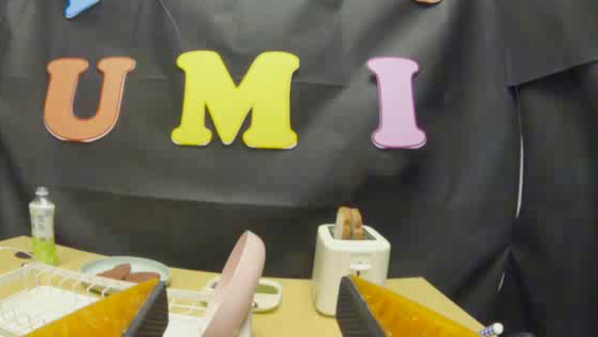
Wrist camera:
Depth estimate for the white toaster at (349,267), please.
The white toaster at (349,267) has a depth from the camera of 57.7 cm.

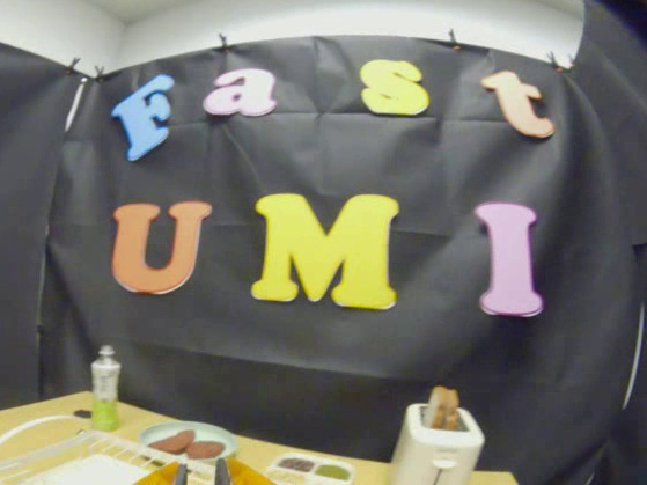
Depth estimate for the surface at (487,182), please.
The surface at (487,182) has a depth from the camera of 92.1 cm.

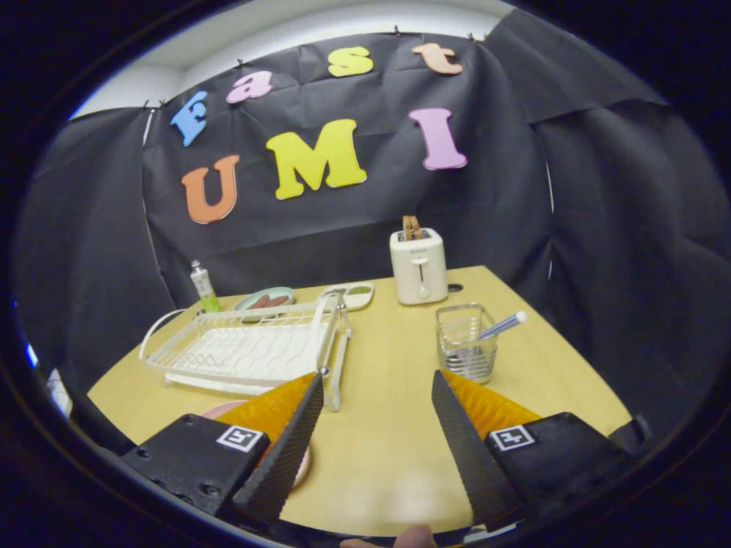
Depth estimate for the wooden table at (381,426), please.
The wooden table at (381,426) has a depth from the camera of 24.0 cm.

